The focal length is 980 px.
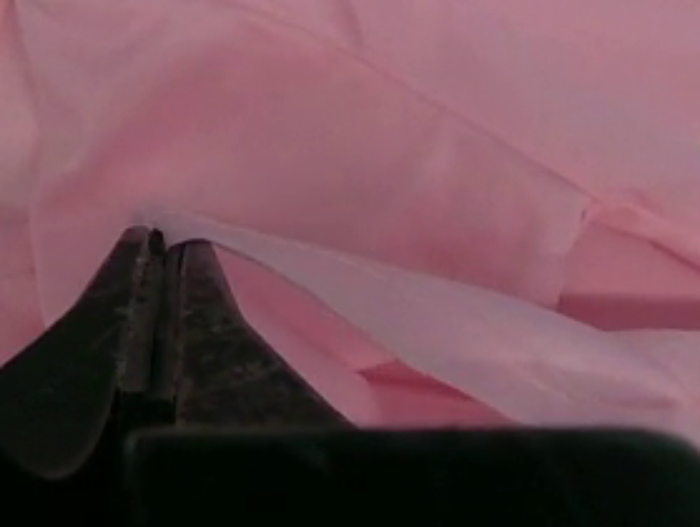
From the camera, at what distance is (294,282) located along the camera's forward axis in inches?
10.61

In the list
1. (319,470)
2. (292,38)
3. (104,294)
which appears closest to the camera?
(319,470)

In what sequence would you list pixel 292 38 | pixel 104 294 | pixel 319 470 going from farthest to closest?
pixel 292 38, pixel 104 294, pixel 319 470

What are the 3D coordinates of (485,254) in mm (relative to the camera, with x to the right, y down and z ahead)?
(38, -3, 289)

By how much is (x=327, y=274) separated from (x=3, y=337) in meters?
0.093

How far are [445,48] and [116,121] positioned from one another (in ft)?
0.315

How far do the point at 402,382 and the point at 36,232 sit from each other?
0.113 metres

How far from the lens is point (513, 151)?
28.7 cm

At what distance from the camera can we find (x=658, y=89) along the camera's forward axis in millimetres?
291

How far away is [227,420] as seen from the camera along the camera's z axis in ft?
0.263

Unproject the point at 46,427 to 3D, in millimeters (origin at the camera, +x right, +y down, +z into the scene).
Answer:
(-23, 13, 75)

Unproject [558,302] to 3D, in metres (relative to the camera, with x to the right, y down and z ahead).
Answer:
(0.059, 0.010, 0.296)

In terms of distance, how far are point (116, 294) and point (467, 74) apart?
7.57 inches

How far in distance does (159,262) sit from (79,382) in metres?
0.040

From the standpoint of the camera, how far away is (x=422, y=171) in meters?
0.285

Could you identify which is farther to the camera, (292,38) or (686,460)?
(292,38)

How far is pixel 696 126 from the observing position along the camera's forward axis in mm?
295

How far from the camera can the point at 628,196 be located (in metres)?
0.292

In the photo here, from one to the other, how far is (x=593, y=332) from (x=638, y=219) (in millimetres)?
35

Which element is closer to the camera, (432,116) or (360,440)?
(360,440)

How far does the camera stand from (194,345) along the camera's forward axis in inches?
3.84

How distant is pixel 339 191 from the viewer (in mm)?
283

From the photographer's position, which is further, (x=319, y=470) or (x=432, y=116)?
(x=432, y=116)
